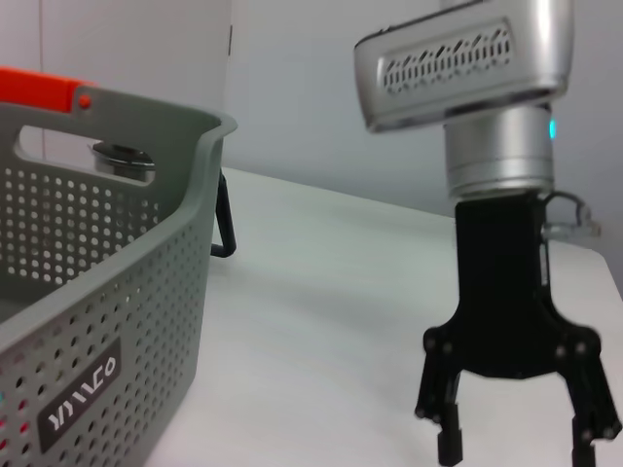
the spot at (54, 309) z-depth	211mm
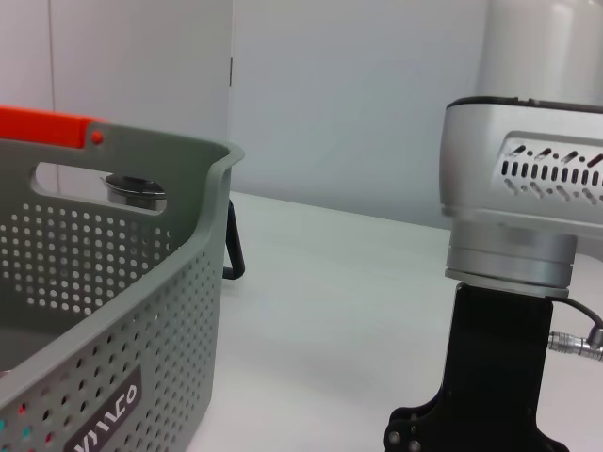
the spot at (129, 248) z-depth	436mm
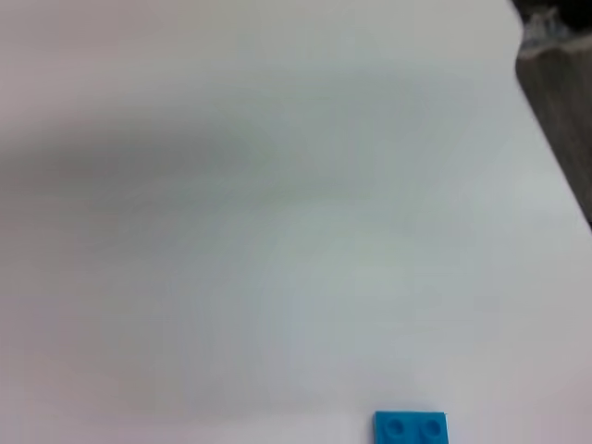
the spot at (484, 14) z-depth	394mm
